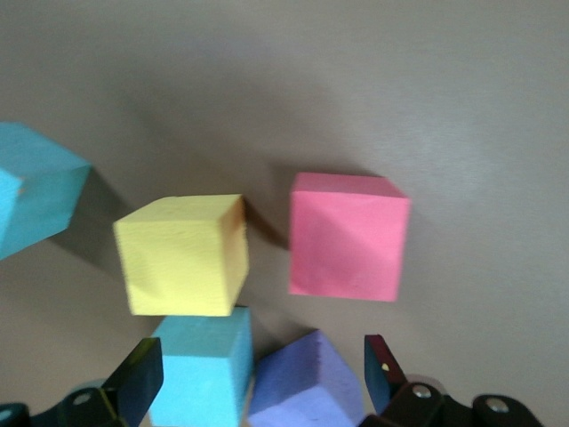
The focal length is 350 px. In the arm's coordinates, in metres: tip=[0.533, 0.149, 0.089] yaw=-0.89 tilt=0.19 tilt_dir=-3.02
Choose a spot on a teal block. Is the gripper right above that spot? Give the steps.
Teal block: at (42, 175)
Where the gripper would land: (283, 261)
Offset right in the image ≈ -0.140 m
Offset up in the image ≈ 0.070 m
Image right, in the arm's axes = (cos(yaw), sin(yaw)) = (cos(-0.89), sin(-0.89)) = (0.629, -0.777)
Image up, in the arm's axes = (-sin(yaw), cos(yaw)) = (0.777, 0.629)
Move = offset right · image right + offset up · image up = -0.140 · (0.629, -0.777) + 0.070 · (0.777, 0.629) = (-0.034, 0.153) m
Goal = tip + move = (0.533, 0.149) + (-0.034, 0.153) = (0.499, 0.302) m
Distance to move = √((-0.034)² + 0.153²) = 0.157 m
Lined up (within 0.02 m)? 0.157 ≥ 0.02, so no
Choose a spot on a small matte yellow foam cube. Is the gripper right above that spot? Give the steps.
Small matte yellow foam cube: at (182, 245)
Where the gripper would land: (283, 261)
Offset right in the image ≈ -0.049 m
Offset up in the image ≈ 0.036 m
Image right, in the arm's axes = (cos(yaw), sin(yaw)) = (cos(-0.89), sin(-0.89)) = (0.629, -0.777)
Image up, in the arm's axes = (-sin(yaw), cos(yaw)) = (0.777, 0.629)
Move = offset right · image right + offset up · image up = -0.049 · (0.629, -0.777) + 0.036 · (0.777, 0.629) = (-0.003, 0.061) m
Goal = tip + move = (0.533, 0.149) + (-0.003, 0.061) = (0.530, 0.210) m
Distance to move = √((-0.003)² + 0.061²) = 0.061 m
Lined up (within 0.02 m)? 0.061 ≥ 0.02, so no
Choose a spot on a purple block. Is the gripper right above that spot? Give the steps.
Purple block: at (307, 387)
Where the gripper would land: (283, 261)
Offset right in the image ≈ 0.019 m
Offset up in the image ≈ -0.063 m
Image right, in the arm's axes = (cos(yaw), sin(yaw)) = (cos(-0.89), sin(-0.89)) = (0.629, -0.777)
Image up, in the arm's axes = (-sin(yaw), cos(yaw)) = (0.777, 0.629)
Move = offset right · image right + offset up · image up = 0.019 · (0.629, -0.777) + (-0.063) · (0.777, 0.629) = (-0.037, -0.054) m
Goal = tip + move = (0.533, 0.149) + (-0.037, -0.054) = (0.496, 0.095) m
Distance to move = √((-0.037)² + (-0.054)²) = 0.065 m
Lined up (within 0.02 m)? 0.065 ≥ 0.02, so no
